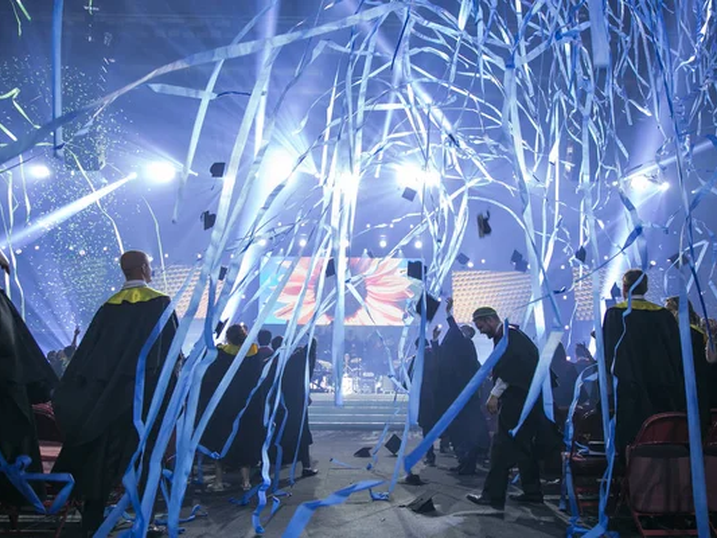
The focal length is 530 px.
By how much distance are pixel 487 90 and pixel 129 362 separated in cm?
854

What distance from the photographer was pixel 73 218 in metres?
15.2

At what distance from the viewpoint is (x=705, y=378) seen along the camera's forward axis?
135 inches

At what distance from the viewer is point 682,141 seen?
1663 mm

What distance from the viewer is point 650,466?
2.72m

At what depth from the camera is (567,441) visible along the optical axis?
2371mm

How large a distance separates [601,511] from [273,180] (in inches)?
461

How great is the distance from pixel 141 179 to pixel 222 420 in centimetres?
1066

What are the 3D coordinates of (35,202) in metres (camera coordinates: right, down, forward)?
(-8.76, -1.81, 14.52)

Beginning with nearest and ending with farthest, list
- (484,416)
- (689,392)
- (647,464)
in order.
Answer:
(689,392) → (647,464) → (484,416)

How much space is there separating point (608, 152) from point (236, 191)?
9.61 metres

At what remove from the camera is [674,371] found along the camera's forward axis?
141 inches

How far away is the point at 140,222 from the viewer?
15.7 m

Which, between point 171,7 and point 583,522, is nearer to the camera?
point 583,522

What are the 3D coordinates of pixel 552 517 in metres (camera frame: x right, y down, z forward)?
(1.45, 1.85, 3.93)

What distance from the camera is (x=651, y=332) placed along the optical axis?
3603mm

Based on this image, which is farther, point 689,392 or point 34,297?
point 34,297

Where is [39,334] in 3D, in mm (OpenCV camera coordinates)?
(-8914, 1825, 14957)

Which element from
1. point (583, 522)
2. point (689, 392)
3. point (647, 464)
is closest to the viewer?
point (689, 392)

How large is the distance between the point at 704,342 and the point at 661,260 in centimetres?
1443

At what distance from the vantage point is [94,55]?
7926mm

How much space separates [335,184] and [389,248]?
15893mm

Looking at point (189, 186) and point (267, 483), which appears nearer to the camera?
point (267, 483)
